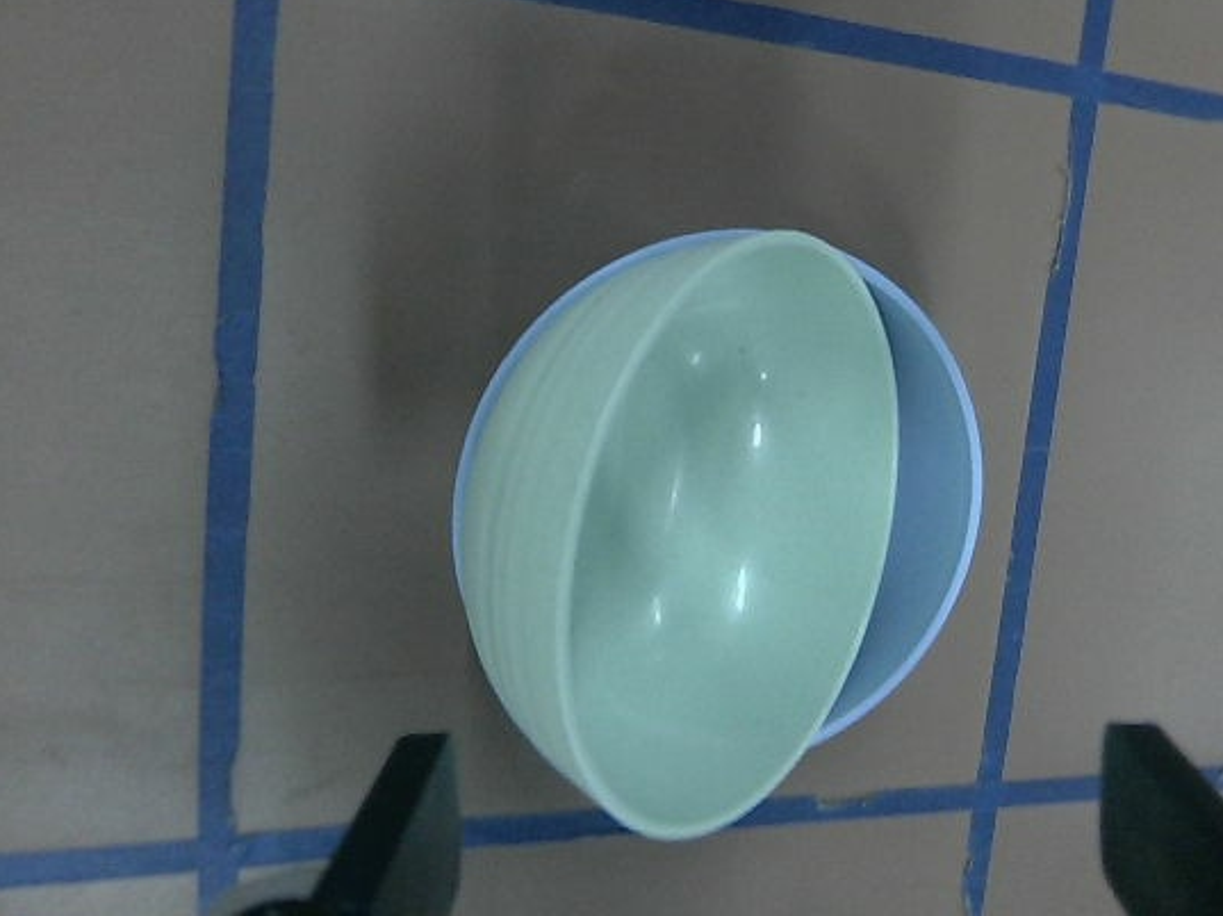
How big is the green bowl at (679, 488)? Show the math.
Real span: about 12.6 cm
Opposite edges: (677, 251), (677, 837)
Span in pixels = 837 - 251 = 586 px
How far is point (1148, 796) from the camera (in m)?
0.13
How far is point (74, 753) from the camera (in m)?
0.27
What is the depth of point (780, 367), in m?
0.29
